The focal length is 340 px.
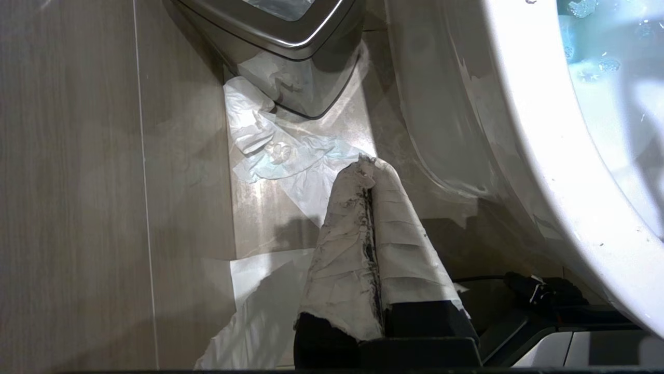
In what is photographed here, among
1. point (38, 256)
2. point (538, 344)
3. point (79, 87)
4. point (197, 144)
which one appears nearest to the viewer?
point (38, 256)

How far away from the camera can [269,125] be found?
2.060 ft

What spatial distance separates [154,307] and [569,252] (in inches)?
15.71

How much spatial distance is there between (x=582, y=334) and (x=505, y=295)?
0.491ft

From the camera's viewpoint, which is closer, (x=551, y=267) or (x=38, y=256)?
(x=38, y=256)

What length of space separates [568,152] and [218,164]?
52.7cm

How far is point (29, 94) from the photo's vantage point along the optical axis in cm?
24.6

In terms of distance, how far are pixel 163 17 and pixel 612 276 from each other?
542 mm

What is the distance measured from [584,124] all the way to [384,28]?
54.5 cm

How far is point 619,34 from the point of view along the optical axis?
1.284 ft

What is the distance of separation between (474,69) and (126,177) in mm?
339

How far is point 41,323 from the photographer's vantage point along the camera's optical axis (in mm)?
241

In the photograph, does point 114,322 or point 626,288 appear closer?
point 626,288

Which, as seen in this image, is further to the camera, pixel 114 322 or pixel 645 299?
pixel 114 322

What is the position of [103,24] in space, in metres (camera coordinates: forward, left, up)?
(0.329, 0.221, 0.166)

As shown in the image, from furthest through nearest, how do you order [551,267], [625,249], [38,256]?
[551,267]
[38,256]
[625,249]

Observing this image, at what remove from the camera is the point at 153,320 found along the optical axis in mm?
376

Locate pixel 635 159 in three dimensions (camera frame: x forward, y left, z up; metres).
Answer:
(0.363, -0.329, 0.039)

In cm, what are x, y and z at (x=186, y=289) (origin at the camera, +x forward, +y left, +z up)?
(45.8, 19.3, -12.7)

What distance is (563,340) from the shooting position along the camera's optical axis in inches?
15.42

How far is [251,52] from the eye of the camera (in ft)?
1.360

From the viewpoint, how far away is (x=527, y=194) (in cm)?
23.4

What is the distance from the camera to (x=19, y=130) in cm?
23.6
